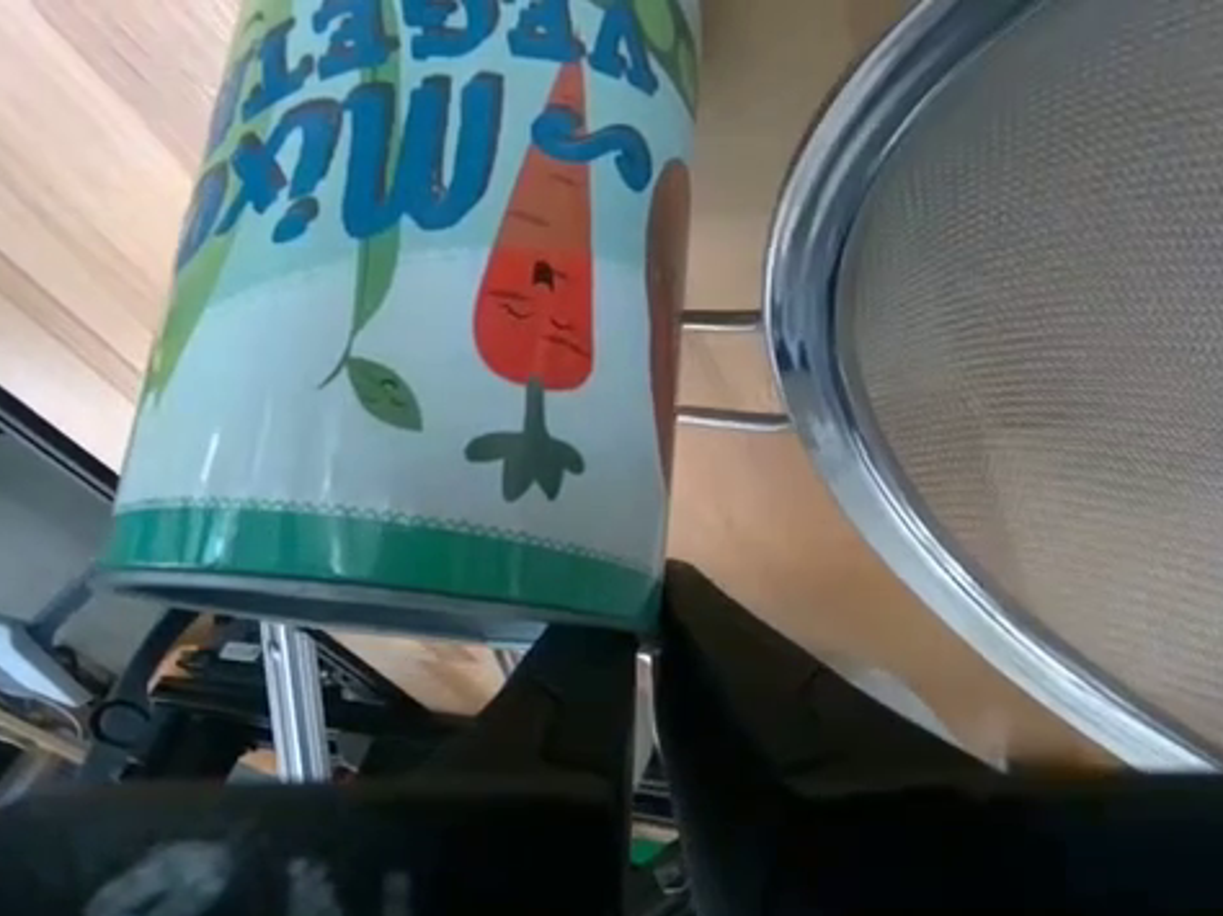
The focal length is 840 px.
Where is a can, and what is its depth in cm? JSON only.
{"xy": [401, 447], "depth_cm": 7.7}
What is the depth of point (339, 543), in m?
0.075
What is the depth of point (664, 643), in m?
0.092
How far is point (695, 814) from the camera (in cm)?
8.4
